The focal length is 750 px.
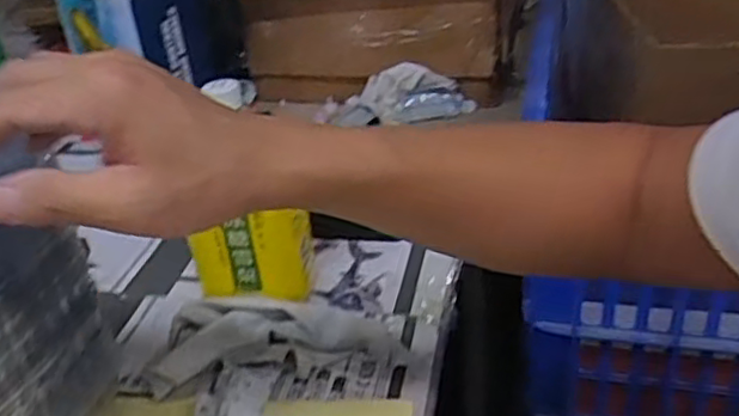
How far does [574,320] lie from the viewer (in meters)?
0.719

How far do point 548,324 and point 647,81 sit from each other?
0.772ft

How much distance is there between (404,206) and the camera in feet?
1.282

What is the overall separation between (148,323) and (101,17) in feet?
1.310

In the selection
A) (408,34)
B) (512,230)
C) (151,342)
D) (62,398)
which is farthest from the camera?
(408,34)

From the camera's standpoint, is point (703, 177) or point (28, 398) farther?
point (28, 398)

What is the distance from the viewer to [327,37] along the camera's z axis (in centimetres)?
99.9

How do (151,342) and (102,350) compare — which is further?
(151,342)

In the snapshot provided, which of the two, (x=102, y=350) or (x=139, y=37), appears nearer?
(x=102, y=350)

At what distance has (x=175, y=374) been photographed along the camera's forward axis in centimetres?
57.0

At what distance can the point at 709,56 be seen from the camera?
25.22 inches

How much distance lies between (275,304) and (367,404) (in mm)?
119

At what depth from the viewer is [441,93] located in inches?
38.26

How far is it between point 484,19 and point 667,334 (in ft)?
1.428

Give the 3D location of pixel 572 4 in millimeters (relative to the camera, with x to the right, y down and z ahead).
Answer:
(301, -308, 1164)

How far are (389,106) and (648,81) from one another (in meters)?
0.370

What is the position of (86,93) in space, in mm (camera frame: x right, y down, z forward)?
(-121, -49, 309)

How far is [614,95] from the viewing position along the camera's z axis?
924 millimetres

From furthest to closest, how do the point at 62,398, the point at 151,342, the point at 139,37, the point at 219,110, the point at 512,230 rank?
the point at 139,37 > the point at 151,342 > the point at 62,398 > the point at 512,230 > the point at 219,110

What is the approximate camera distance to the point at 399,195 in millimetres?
385

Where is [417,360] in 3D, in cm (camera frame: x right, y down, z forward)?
(3.5, 11.6, 58.0)

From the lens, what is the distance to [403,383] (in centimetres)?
56.5

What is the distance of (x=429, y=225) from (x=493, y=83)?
61.1 centimetres
